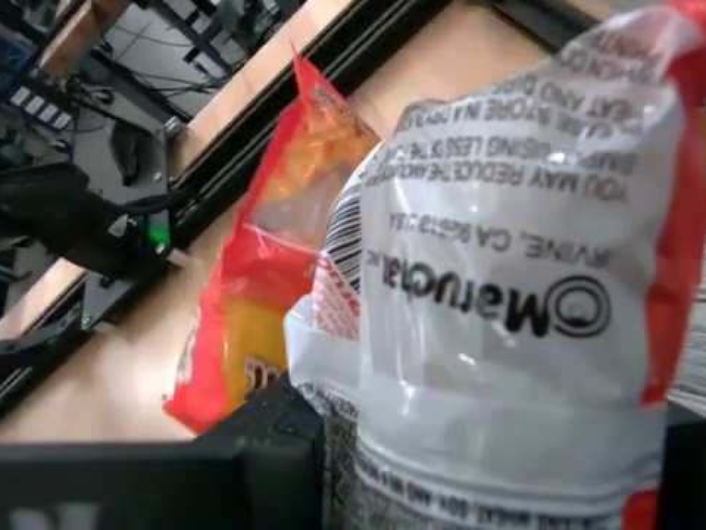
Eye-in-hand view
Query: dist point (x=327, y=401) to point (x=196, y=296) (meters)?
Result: 0.321 m.
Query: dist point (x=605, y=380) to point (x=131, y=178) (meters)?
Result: 0.502 m.
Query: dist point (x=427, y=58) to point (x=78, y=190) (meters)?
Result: 0.294 m.
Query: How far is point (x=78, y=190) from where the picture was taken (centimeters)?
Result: 39.4 cm.
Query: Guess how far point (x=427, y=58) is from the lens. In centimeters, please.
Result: 31.7 cm.
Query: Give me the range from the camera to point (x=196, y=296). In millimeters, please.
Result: 370 mm.
